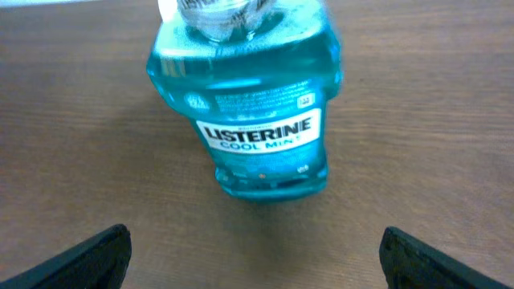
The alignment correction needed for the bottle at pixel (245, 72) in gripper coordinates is 3 mm left and 56 mm up.
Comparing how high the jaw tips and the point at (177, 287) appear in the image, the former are higher.
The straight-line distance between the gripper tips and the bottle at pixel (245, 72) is 59 mm.
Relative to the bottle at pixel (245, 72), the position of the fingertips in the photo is lower.
